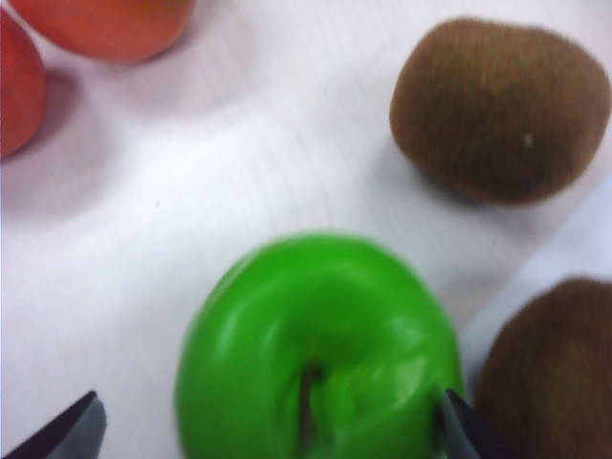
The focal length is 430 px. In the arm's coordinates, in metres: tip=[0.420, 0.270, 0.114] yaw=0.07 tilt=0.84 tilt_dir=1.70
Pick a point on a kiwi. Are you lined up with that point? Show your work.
Kiwi: at (501, 109)
Going straight down, the gripper lands at: (274, 395)
Error right in the image: about 0.065 m
Error up in the image: about 0.083 m
Image right, in the arm's axes = (cos(yaw), sin(yaw)) = (cos(0.07), sin(0.07)) = (0.998, 0.070)
Image up, in the arm's axes = (-sin(yaw), cos(yaw)) = (-0.070, 0.998)
Move = error right * image right + error up * image up = 0.065 * (0.998, 0.070) + 0.083 * (-0.070, 0.998) = (0.059, 0.087) m
Goal = tip + move = (0.420, 0.270) + (0.059, 0.087) = (0.479, 0.357) m
Length of the move = sqrt(0.059^2 + 0.087^2) = 0.105 m
Lined up (within 0.02 m)? 0.105 >= 0.02, so no
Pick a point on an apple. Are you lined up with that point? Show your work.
Apple: at (321, 349)
Going straight down, the gripper lands at: (274, 395)
Error right in the image: about 0.011 m
Error up in the image: about 0.010 m
Image right, in the arm's axes = (cos(yaw), sin(yaw)) = (cos(0.07), sin(0.07)) = (0.998, 0.070)
Image up, in the arm's axes = (-sin(yaw), cos(yaw)) = (-0.070, 0.998)
Move = error right * image right + error up * image up = 0.011 * (0.998, 0.070) + 0.010 * (-0.070, 0.998) = (0.010, 0.011) m
Goal = tip + move = (0.420, 0.270) + (0.010, 0.011) = (0.430, 0.281) m
Length of the move = sqrt(0.010^2 + 0.011^2) = 0.015 m
Lined up (within 0.02 m)? 0.015 < 0.02, so yes
